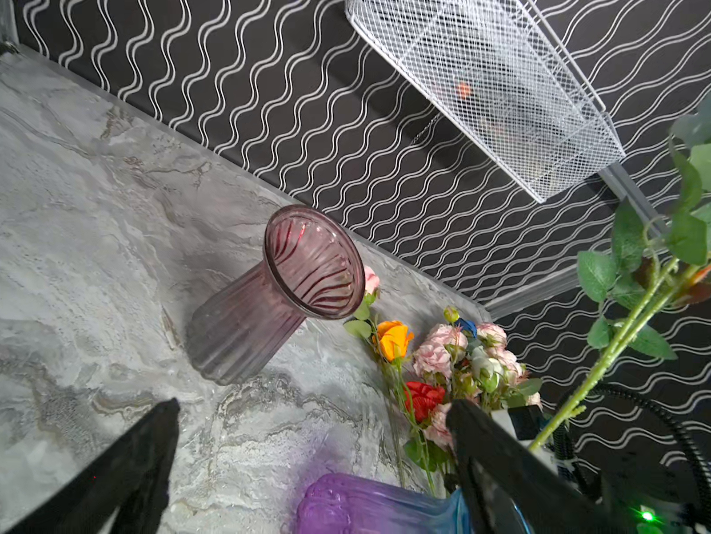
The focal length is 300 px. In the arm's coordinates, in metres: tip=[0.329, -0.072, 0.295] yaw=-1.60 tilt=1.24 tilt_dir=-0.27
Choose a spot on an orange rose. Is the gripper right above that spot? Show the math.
Orange rose: pixel (396, 336)
Where the gripper would land: (140, 486)
Offset right in the image ~ 0.325 m
Offset up in the image ~ 0.207 m
Image right, in the arm's axes = (cos(yaw), sin(yaw)) = (cos(-1.60), sin(-1.60)) = (-0.029, -1.000)
Image up, in the arm's axes = (-sin(yaw), cos(yaw)) = (1.000, -0.029)
Move = offset right * image right + offset up * image up = 0.325 * (-0.029, -1.000) + 0.207 * (1.000, -0.029) = (0.198, -0.331) m
New position = tip + move = (0.329, -0.072) + (0.198, -0.331) = (0.527, -0.403) m
Length of the move = sqrt(0.198**2 + (-0.331)**2) = 0.386 m
Lined up (within 0.02 m)? 0.386 >= 0.02, so no
